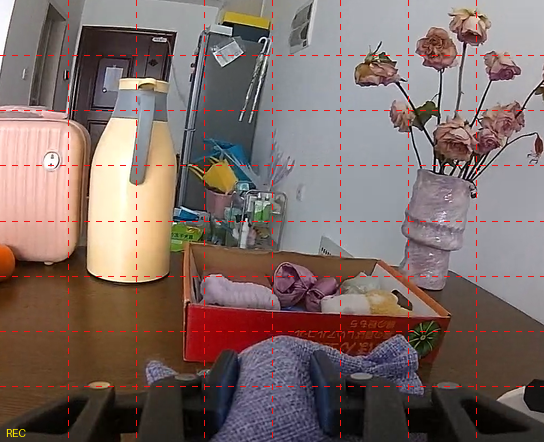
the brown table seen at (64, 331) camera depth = 0.42 m
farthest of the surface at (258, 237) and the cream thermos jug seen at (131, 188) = The surface at (258, 237)
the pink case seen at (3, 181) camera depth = 0.52 m
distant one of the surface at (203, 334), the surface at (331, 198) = The surface at (331, 198)
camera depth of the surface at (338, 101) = 1.81 m
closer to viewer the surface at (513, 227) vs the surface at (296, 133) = The surface at (513, 227)
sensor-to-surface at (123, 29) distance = 4.17 m
